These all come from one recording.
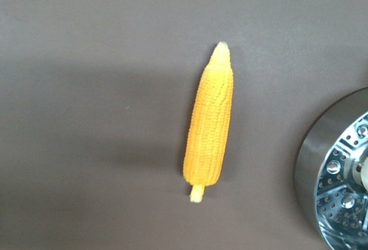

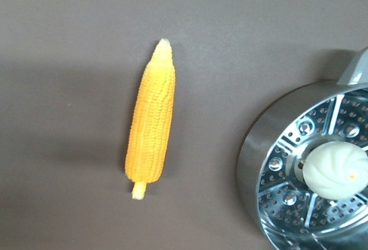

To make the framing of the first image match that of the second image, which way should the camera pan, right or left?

right

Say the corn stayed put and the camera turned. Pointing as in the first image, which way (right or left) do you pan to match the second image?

right

